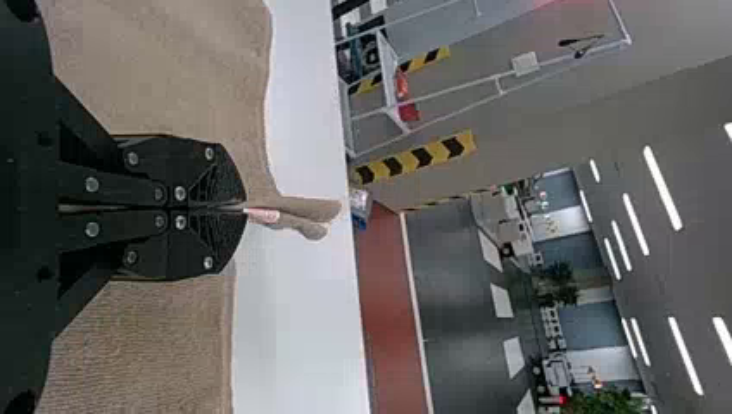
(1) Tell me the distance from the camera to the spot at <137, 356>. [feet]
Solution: 0.7
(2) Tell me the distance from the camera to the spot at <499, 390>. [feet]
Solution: 16.0
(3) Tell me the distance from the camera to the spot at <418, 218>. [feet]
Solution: 12.4
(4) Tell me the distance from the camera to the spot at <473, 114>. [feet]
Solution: 6.9
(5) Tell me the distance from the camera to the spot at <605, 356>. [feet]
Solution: 37.2
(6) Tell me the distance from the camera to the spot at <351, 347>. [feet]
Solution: 1.4
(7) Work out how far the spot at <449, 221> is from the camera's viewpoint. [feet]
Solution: 16.1
